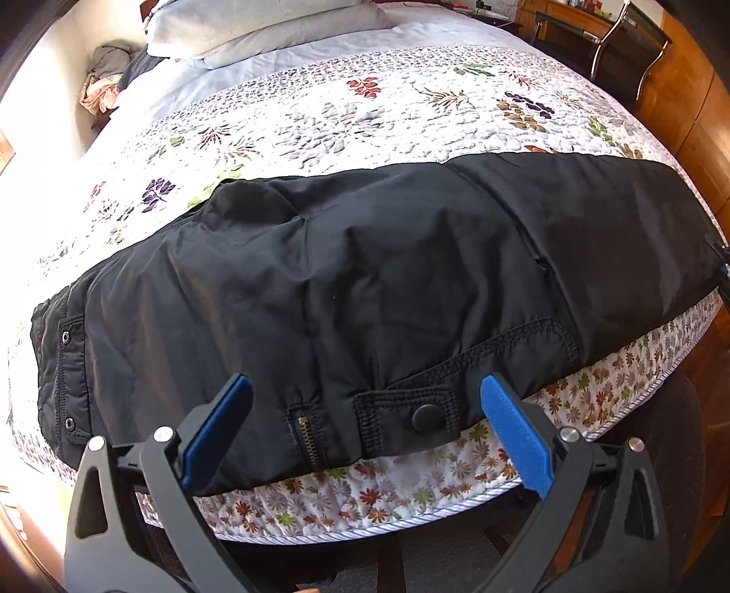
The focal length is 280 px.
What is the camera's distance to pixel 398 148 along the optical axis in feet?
0.949

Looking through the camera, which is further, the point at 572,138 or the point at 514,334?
the point at 572,138

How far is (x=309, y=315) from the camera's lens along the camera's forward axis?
0.152 meters

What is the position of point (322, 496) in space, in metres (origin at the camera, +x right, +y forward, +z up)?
(-0.031, 0.159, -0.138)

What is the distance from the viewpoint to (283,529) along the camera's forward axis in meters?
0.150

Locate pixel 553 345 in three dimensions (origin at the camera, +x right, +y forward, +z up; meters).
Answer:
(0.118, 0.147, -0.029)

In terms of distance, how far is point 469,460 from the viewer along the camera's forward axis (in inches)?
6.36

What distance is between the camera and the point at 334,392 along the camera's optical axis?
0.483 ft

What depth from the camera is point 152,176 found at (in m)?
0.332

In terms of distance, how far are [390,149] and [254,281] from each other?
0.749ft

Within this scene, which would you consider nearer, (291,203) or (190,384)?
(190,384)

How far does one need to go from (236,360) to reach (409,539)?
0.174 metres

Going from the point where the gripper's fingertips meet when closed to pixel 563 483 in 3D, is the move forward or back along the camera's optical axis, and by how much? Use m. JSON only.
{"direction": "back", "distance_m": 0.086}

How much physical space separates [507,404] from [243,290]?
0.483 ft

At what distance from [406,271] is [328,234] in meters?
0.057

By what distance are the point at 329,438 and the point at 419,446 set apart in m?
0.051

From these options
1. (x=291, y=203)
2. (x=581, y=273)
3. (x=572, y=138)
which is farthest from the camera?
(x=572, y=138)

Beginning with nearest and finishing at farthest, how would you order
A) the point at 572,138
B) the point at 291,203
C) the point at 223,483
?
the point at 223,483 < the point at 291,203 < the point at 572,138

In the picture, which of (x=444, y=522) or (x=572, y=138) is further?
(x=572, y=138)

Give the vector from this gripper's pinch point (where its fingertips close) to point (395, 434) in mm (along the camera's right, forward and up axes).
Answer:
(16, 11, -39)

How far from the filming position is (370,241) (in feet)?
0.553

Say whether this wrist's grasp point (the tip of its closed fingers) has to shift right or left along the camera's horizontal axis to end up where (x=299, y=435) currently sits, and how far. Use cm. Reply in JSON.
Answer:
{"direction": "left", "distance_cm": 3.6}

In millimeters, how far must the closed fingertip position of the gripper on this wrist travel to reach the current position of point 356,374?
20

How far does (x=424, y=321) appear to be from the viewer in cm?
15.6

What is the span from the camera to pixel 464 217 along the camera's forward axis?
171 mm

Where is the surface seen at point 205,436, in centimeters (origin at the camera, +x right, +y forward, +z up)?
(-4.9, 6.7, -4.2)

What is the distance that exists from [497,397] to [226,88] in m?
0.779
